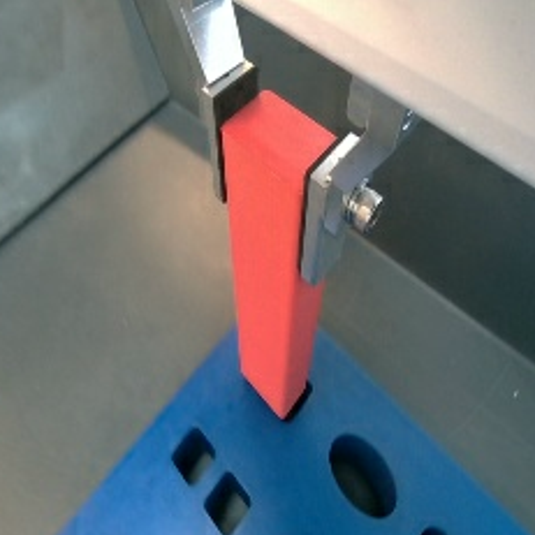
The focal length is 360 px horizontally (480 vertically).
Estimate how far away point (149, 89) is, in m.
0.467
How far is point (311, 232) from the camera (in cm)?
12.2
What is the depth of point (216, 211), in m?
0.392
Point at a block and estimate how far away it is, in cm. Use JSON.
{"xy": [269, 147], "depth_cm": 12.1}
